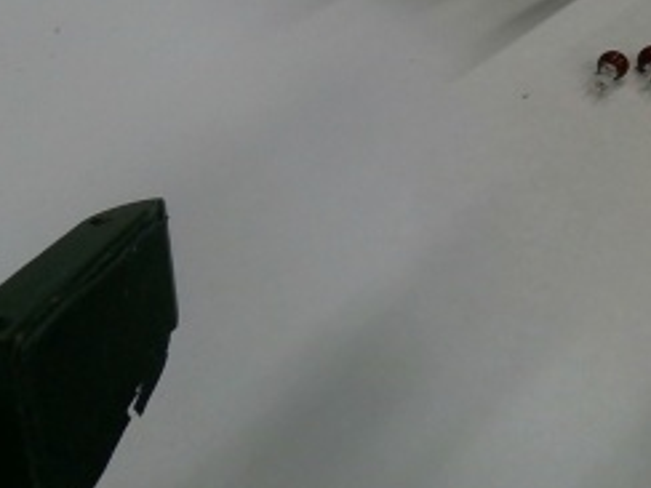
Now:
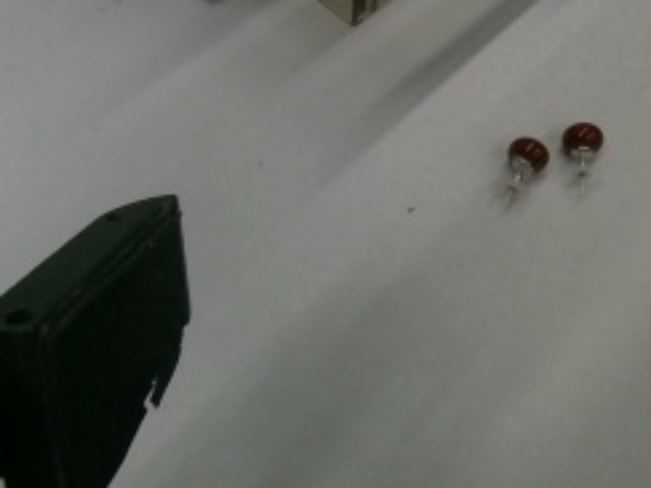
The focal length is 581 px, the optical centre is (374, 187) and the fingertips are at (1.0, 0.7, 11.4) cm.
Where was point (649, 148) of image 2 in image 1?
out of view
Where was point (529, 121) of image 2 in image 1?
[611, 47]
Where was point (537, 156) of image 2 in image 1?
[620, 64]
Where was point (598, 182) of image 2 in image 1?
out of view
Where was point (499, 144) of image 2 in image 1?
[590, 59]
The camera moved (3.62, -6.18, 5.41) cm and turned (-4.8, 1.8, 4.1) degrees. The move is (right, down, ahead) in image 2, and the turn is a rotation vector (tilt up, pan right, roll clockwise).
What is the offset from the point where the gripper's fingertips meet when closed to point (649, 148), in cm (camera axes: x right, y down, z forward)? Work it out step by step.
Match in image 1: out of view, so can't triangulate
Depth by eye ≈ 17.2 cm
Right of the camera = (x − centre x) × depth / focal length = (649 − 374) × 17.2 / 581 = 8.1 cm
Down from the camera = (y − centre y) × depth / focal length = (148 − 187) × 17.2 / 581 = -1.2 cm
Offset = (right, down, depth) − fingertips = (8.1, -1.2, 17.2) − (1.0, 0.7, 11.4) = (7.1, -1.9, 5.8) cm
Between the fingers? no
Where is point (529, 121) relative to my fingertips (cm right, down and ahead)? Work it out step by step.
Match in image 1: (611, 47)
Lens distortion: small
With the camera's turn undone = (611, 47) rotated by (4.8, -1.8, -4.1) degrees = (583, -20)
Shift in y = -20 − 121 = -141 px
Pixels from centre = -20 − 187 = -207 px
Depth = (focal length × move down − pixels from centre × move ahead) / shift = (581 × (-6.18) − (-207) × 5.41) / (-141) = (-3590.58 − (-1119.87)) / (-141) = -2470.71 / (-141) = 17.5 cm
Right of the camera = (x − centre x) × depth / focal length = (529 − 374) × 17.5 / 581 = 4.7 cm
Down from the camera = (y − centre y) × depth / focal length = (121 − 187) × 17.5 / 581 = -2.0 cm
Offset = (right, down, depth) − fingertips = (4.7, -2.0, 17.5) − (1.0, 0.7, 11.4) = (3.7, -2.7, 6.1) cm
Between the fingers? no
